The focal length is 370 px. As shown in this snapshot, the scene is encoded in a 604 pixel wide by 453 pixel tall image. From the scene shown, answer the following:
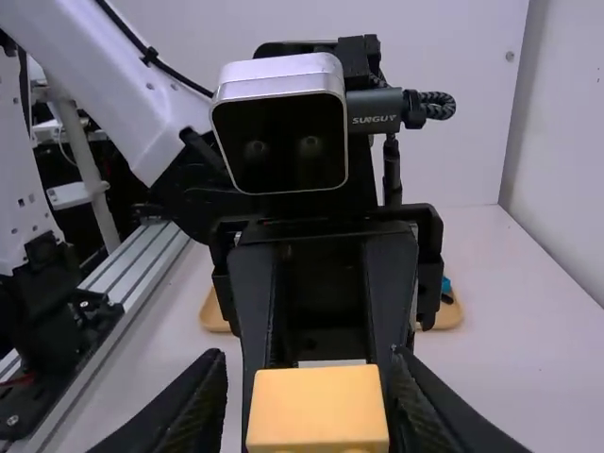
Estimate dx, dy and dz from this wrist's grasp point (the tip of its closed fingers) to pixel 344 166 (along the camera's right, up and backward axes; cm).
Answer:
(1.4, 5.8, -3.9)

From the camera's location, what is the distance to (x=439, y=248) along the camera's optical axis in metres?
0.160

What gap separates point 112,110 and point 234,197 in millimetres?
98

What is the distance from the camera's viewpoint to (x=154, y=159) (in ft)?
0.769

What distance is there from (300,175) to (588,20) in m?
0.684

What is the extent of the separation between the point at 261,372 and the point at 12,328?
1.360 feet

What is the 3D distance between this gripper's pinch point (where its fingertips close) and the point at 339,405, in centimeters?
1.4

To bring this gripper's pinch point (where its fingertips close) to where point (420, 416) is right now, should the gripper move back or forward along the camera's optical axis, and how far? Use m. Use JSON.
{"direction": "back", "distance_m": 0.026}

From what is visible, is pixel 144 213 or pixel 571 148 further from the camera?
pixel 144 213

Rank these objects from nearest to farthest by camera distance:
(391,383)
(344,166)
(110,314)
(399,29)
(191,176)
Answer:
(391,383), (344,166), (191,176), (110,314), (399,29)

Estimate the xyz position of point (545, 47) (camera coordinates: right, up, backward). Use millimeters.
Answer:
(445, 338, -675)

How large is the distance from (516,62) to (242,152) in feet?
2.601

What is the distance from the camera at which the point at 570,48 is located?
1.990 feet

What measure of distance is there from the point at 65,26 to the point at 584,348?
0.606 meters

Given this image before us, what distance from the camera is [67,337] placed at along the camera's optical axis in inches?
16.93

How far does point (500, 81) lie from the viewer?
2.400 feet

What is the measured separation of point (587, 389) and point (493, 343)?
0.334ft

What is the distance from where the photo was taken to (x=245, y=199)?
22.4 centimetres

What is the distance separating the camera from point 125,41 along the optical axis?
235mm

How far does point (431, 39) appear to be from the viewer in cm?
70.3

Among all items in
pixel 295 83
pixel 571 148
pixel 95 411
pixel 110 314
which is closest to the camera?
pixel 295 83

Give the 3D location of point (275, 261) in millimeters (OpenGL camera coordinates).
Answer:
(-11, -12, -142)

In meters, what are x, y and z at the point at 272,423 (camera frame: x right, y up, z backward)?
(-0.007, -0.043, -0.083)

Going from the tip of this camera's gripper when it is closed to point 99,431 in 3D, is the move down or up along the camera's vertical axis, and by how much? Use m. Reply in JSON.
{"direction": "down", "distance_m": 0.187}

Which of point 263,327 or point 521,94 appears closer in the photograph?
point 263,327

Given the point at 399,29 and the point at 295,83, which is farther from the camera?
the point at 399,29

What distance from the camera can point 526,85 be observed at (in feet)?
2.399
